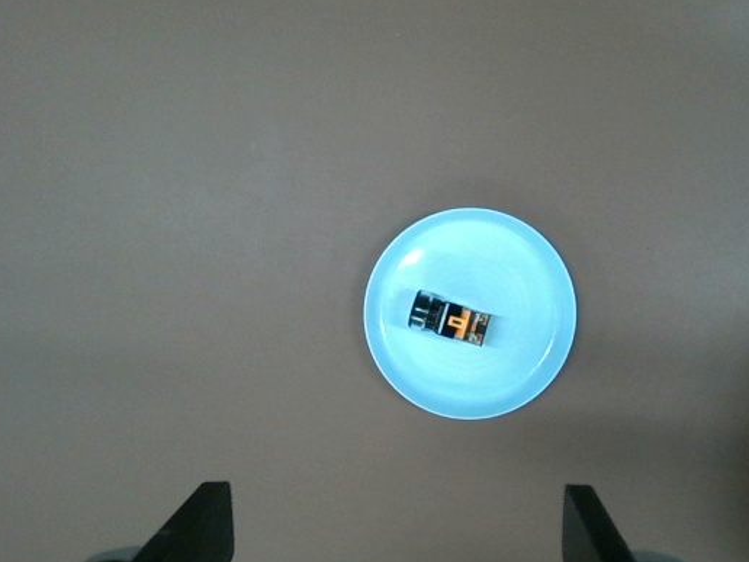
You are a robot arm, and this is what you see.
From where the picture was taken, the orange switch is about 47.4 centimetres away.
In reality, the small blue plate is 18.7 centimetres wide.
